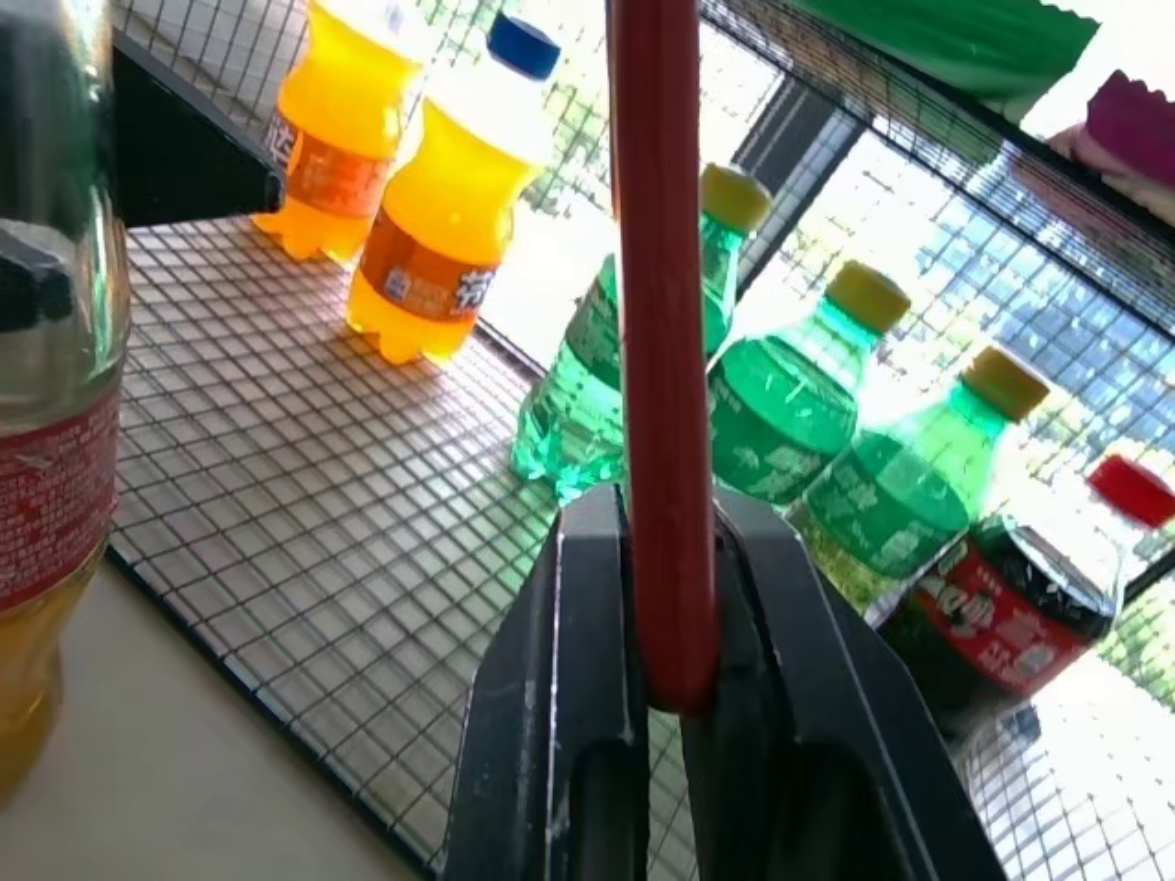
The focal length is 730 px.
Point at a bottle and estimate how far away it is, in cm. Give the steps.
Location: (443, 230)
Edge pixels: (402, 168), (513, 216)
Size in the image = sqrt((513 - 402)**2 + (216 - 168)**2) = 121 px
Real size ~ 5.5 cm
Depth = focal length * real size / size in the image = 730 * 5.5 / 121 = 33.2 cm
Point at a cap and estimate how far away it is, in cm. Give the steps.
Location: (516, 41)
Edge pixels: (490, 31), (556, 64)
Size in the image = sqrt((556 - 490)**2 + (64 - 31)**2) = 74 px
Real size ~ 3.0 cm
Depth = focal length * real size / size in the image = 730 * 3.0 / 74 = 29.6 cm
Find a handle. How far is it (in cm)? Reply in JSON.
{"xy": [663, 109], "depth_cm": 5.7}
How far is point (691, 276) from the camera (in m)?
0.06
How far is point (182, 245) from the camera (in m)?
0.33
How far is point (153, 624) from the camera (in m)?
0.19
